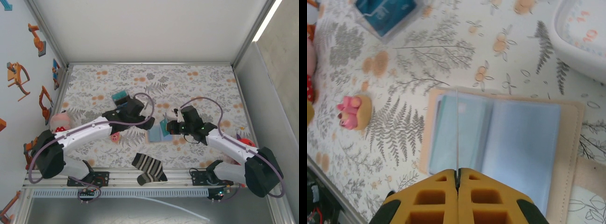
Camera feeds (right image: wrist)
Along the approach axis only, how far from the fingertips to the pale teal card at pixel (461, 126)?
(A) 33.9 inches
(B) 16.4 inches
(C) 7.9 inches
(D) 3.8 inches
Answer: D
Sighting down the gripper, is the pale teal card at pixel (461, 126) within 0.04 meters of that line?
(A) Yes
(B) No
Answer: A
